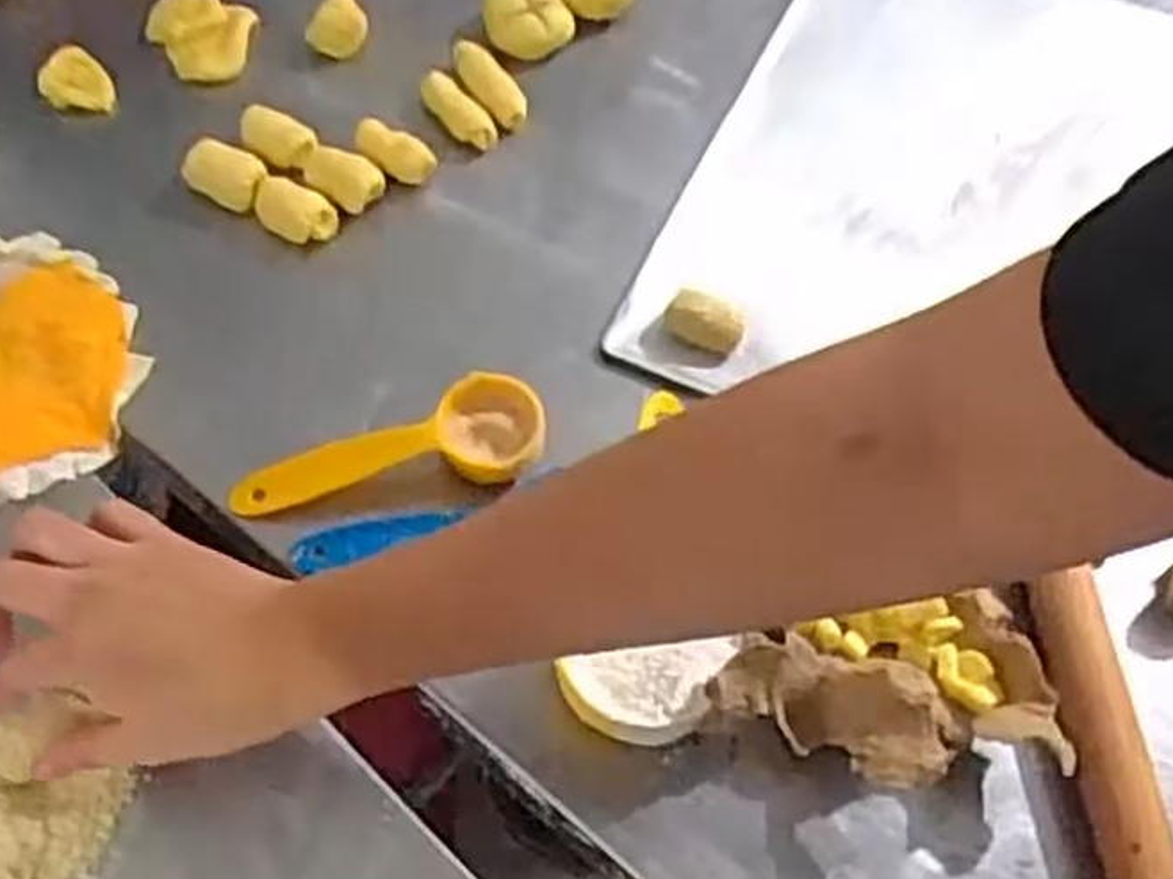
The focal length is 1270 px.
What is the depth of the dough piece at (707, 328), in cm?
60.8
